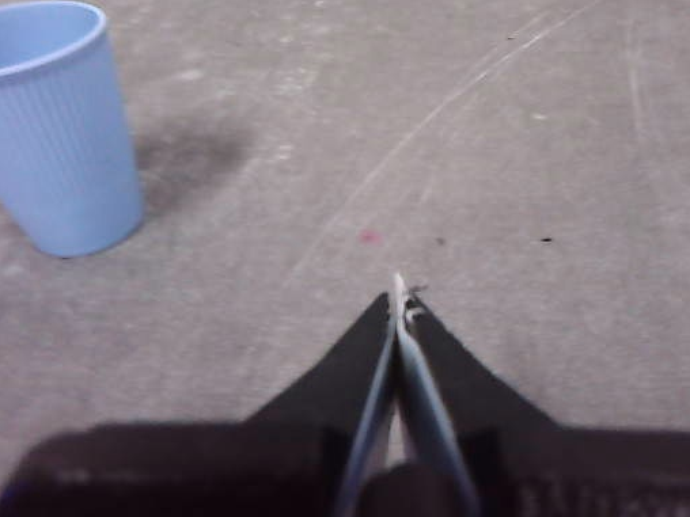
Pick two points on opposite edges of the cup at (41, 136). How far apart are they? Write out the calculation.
Actual span ≈ 12.5 cm
Endpoints: (15, 4), (66, 257)
Span in the image = √((66 - 15)² + (257 - 4)²) = 258 px
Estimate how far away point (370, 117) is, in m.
0.404
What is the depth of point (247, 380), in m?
0.248
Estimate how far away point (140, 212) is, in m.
0.329
